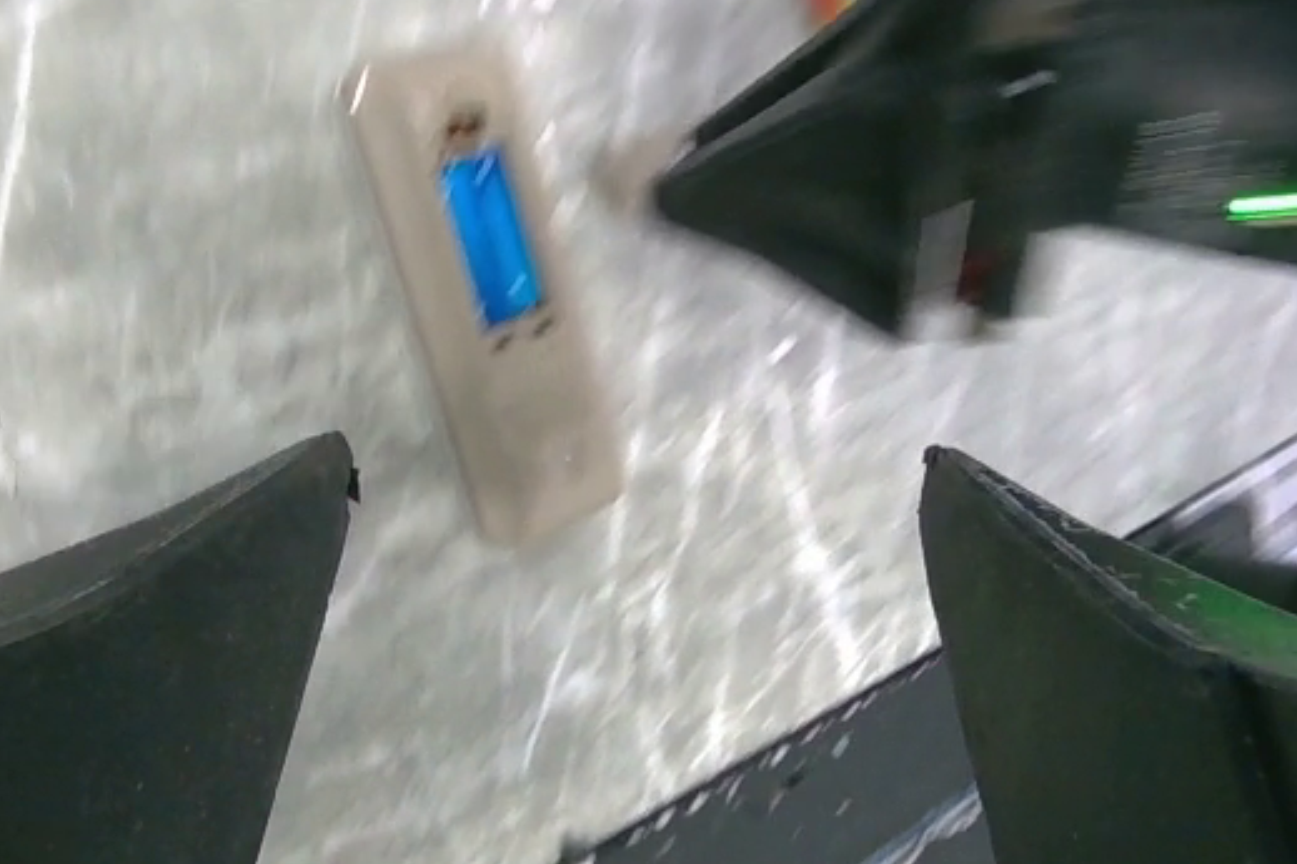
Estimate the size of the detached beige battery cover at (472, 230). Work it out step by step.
Real span ≈ 13.1 cm
Edges: (417, 52), (565, 525)
Apparent span = √((565 − 417)² + (525 − 52)²) = 496 px
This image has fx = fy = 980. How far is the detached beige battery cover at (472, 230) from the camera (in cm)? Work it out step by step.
Depth = focal length × real span / apparent span = 980 × 13.1 / 496 = 25.9 cm
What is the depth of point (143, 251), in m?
0.221
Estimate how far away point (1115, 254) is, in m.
0.504
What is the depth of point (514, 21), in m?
0.284
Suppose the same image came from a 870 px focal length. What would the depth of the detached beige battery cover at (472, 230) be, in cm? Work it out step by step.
Depth = focal length × real span / apparent span = 870 × 13.1 / 496 = 23.0 cm
